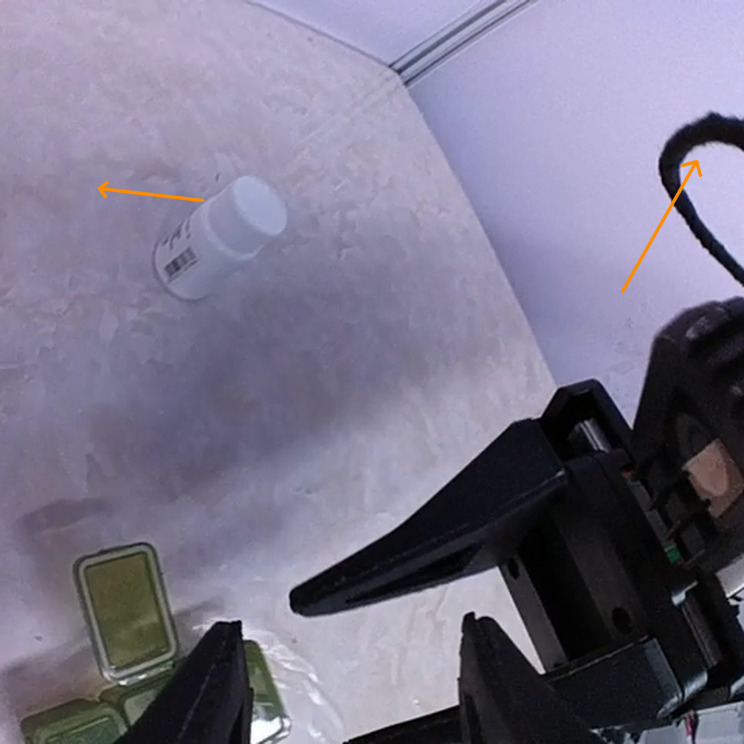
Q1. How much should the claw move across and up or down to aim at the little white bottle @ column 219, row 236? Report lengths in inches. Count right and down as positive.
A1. [-2, -2]

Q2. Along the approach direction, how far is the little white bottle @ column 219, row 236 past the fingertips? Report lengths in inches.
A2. 6

